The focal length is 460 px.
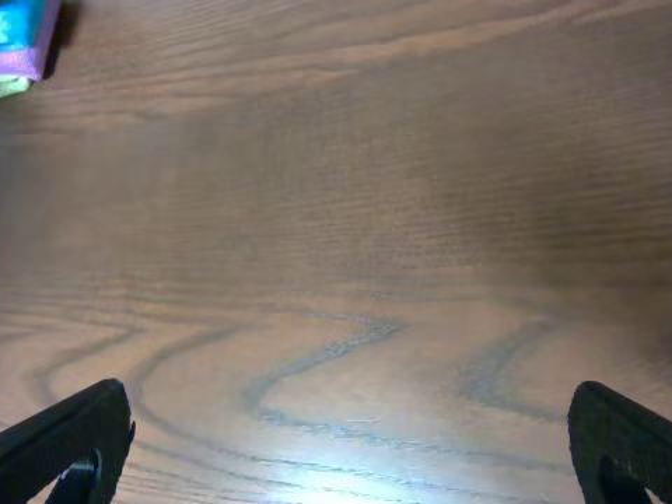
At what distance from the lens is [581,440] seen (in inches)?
3.52

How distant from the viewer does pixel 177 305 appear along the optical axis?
0.324m

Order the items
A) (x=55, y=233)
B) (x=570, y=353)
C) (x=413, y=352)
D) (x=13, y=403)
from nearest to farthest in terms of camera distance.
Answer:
1. (x=570, y=353)
2. (x=413, y=352)
3. (x=13, y=403)
4. (x=55, y=233)

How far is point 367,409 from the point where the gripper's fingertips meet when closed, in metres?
0.168

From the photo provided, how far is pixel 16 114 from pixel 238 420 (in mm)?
412

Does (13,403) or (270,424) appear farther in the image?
(13,403)

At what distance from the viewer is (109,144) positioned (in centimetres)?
40.0

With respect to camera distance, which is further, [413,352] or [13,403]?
[13,403]

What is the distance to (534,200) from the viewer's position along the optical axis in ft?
0.819

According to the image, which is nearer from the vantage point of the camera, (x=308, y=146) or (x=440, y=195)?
(x=440, y=195)

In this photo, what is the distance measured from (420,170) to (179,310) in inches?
7.52

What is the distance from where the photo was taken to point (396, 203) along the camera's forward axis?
11.04 inches

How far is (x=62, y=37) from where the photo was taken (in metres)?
0.478

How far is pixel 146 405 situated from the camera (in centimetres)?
31.0

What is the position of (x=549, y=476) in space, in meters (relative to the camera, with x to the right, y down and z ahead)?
(0.101, 0.106, 0.212)

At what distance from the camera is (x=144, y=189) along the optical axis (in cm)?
36.8

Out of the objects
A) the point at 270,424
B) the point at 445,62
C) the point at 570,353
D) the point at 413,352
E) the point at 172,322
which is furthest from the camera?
the point at 172,322

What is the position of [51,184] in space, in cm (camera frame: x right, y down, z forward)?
(-26.0, -6.2, 41.6)

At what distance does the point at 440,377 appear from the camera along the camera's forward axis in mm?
243

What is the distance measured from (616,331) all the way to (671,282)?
3.5cm

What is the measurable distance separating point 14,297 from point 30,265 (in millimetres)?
30

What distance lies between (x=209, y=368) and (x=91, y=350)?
109 millimetres

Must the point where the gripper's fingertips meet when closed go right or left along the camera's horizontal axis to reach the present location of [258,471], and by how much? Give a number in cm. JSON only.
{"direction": "left", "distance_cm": 4.7}

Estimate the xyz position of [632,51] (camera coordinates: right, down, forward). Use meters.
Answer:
(0.168, -0.114, 0.251)

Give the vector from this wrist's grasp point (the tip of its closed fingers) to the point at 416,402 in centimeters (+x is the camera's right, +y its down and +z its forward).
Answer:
(4.2, 4.7, 15.0)

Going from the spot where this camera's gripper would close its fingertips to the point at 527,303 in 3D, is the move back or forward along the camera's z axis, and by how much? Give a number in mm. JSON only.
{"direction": "forward", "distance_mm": 142}
